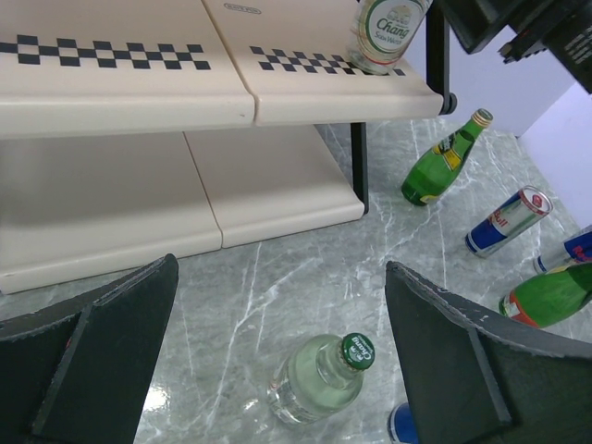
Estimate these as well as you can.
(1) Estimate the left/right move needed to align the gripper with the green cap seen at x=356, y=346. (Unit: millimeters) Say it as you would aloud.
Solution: fifty-one millimetres to the right
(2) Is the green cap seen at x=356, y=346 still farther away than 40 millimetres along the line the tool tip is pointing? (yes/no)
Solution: no
